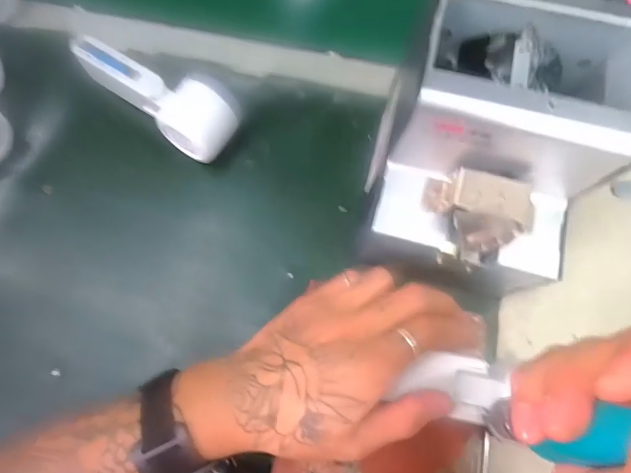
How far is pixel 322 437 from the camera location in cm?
22.5

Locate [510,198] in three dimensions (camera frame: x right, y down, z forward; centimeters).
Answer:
(11.9, -2.3, 26.2)

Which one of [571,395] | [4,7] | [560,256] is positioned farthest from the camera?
[4,7]

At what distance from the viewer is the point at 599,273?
368 millimetres

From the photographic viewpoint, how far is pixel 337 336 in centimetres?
24.1

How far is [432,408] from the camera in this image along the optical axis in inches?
9.73

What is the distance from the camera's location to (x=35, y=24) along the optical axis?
38.4cm

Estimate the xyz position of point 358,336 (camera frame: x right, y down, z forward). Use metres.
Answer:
(0.024, 0.059, 0.240)

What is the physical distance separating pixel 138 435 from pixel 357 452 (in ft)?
0.423

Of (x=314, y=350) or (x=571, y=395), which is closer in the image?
(x=571, y=395)

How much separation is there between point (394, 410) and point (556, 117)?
0.614ft

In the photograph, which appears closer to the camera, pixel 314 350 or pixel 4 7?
pixel 314 350

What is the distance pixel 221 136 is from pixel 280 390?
0.219 m

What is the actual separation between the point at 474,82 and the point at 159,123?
0.242 m

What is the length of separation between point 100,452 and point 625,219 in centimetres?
44.8

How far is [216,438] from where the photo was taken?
226mm

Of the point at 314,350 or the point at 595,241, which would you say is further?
the point at 595,241

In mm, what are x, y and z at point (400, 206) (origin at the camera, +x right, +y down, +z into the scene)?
(56, -20, 281)

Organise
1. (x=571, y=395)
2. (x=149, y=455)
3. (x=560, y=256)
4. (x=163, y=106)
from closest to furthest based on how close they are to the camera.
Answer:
(x=571, y=395) < (x=149, y=455) < (x=560, y=256) < (x=163, y=106)

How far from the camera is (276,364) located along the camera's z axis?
0.239 meters

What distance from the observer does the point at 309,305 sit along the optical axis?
265mm

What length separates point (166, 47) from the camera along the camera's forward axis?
0.405 m

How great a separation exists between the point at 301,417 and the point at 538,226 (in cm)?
20.0
